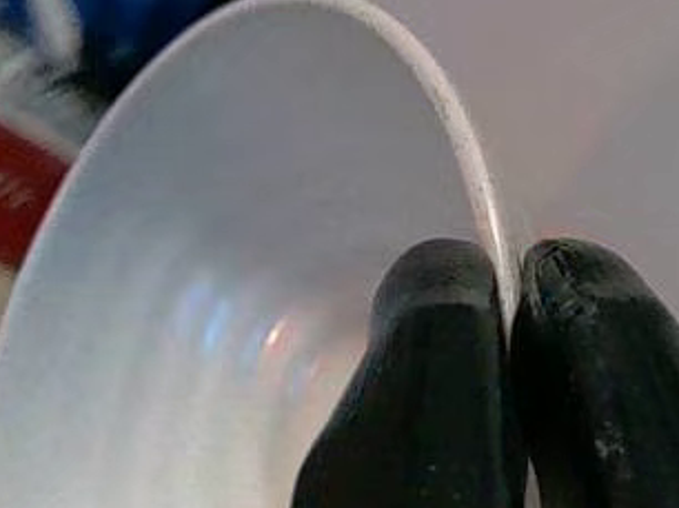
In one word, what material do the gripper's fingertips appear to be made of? Rubber
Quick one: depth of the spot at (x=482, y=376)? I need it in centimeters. 7.0 cm
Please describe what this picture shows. Two dark gripper fingers are closed around the rim of a pale, round, glossy dish, with blurred red and blue items in the background.
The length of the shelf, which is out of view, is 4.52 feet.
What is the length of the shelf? The shelf is 4.52 feet long.
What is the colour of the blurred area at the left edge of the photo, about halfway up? Red
